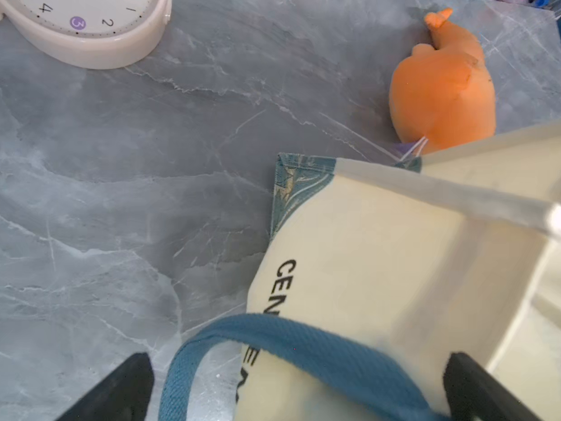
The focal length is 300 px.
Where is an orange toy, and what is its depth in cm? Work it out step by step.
Position in the image: (443, 96)
Endpoints: (390, 93), (485, 68)
Span in pixels = sqrt((485 - 390)**2 + (93 - 68)**2) = 98 px
True span ~ 9.9 cm
Distance = focal length * true span / span in pixels = 300 * 9.9 / 98 = 30.3 cm
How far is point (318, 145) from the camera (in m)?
0.337
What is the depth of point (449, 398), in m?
0.088
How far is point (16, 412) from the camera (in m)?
0.213
